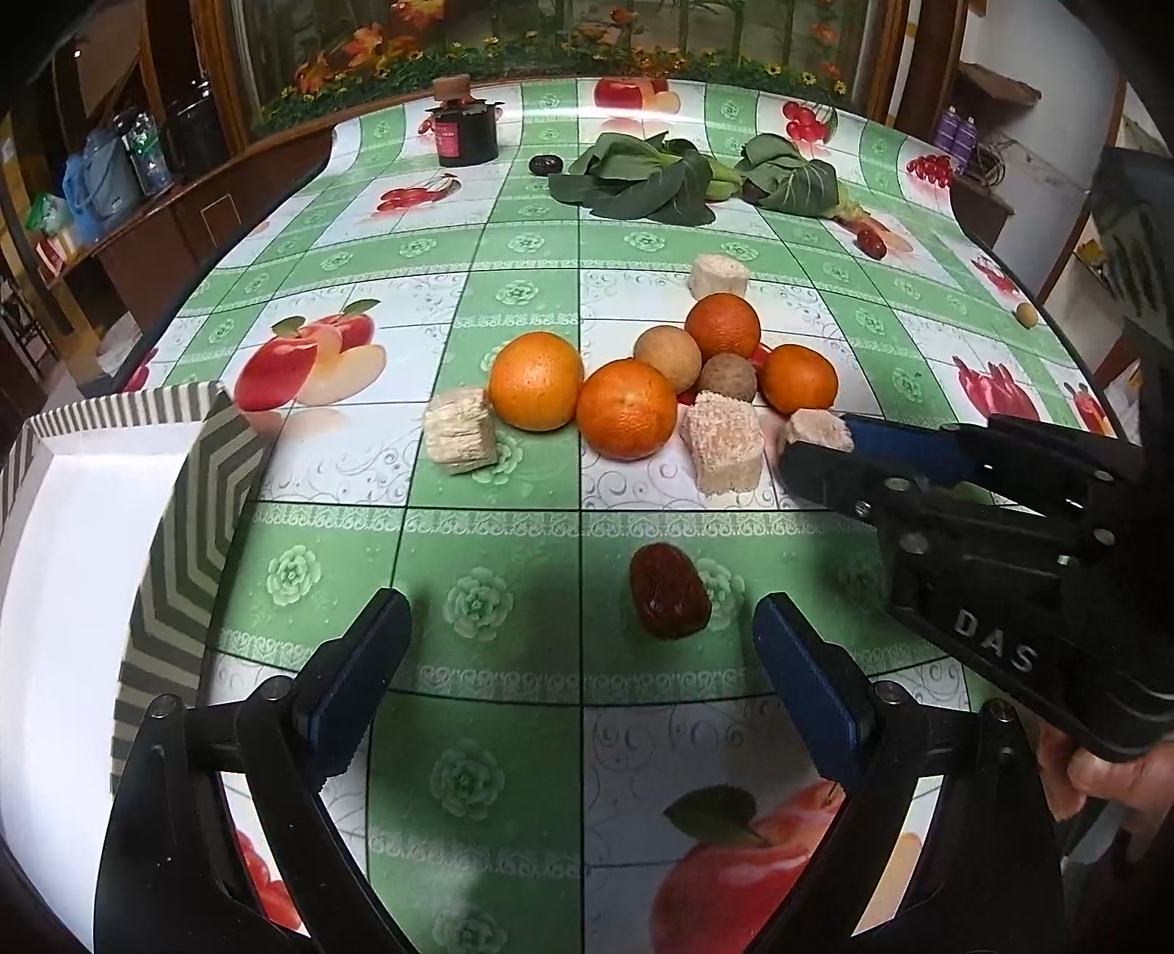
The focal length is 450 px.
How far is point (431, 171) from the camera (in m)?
0.33
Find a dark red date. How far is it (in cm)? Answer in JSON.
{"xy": [670, 597], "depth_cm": 11.3}
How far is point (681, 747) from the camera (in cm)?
10.4
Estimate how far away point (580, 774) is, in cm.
10.0
